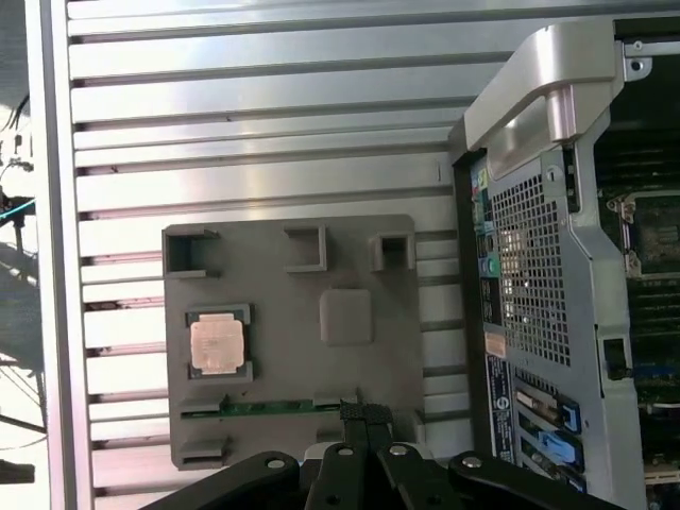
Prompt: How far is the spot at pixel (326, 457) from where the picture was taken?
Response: 11.3 cm

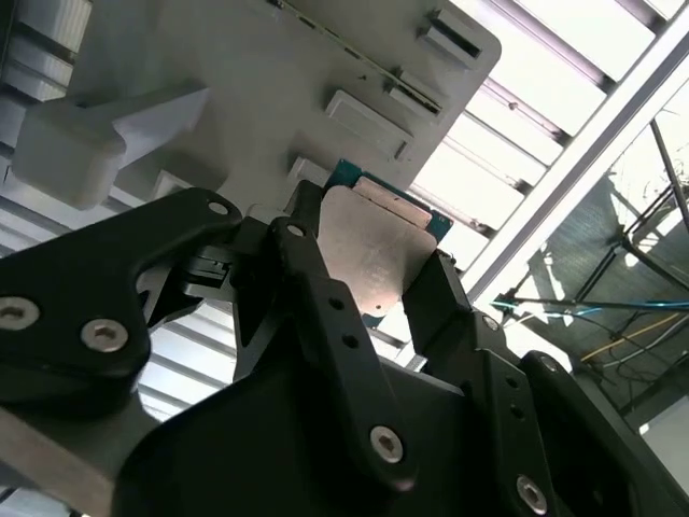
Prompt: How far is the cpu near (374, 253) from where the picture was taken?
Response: 14.8 cm

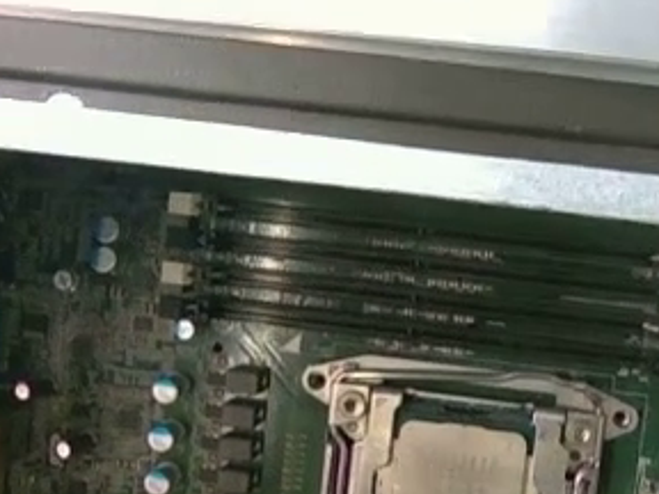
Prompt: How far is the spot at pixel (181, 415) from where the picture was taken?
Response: 29.5 cm

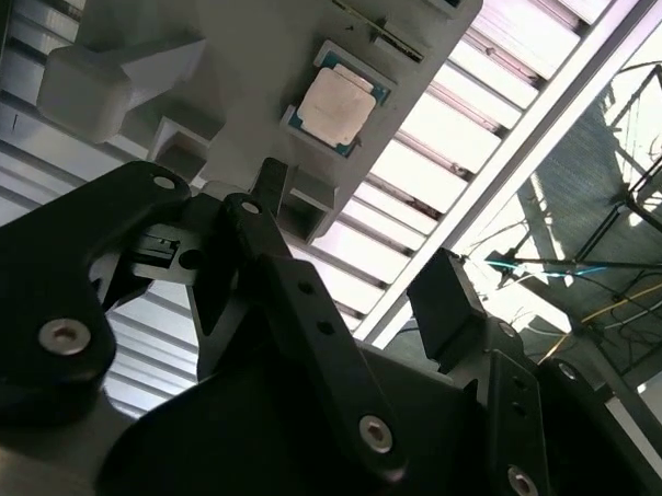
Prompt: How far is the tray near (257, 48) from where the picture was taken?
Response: 28.5 cm

